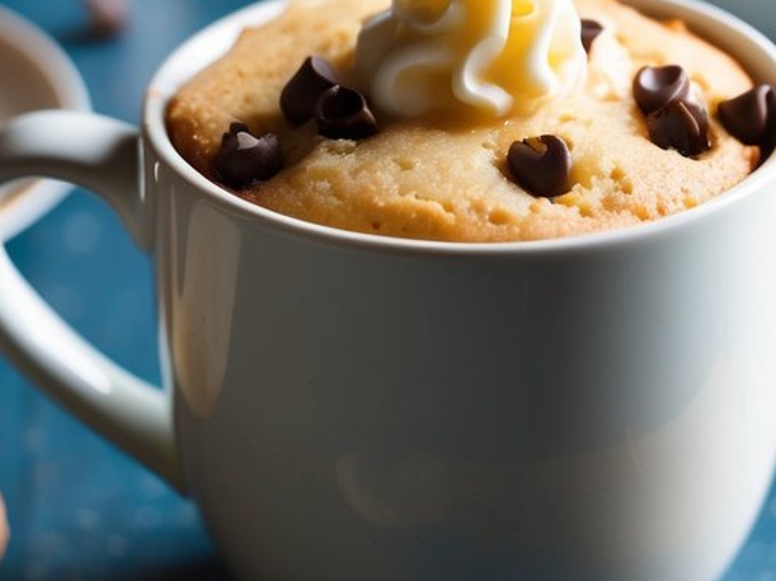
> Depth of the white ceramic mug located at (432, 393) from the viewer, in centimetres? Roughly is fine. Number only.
43
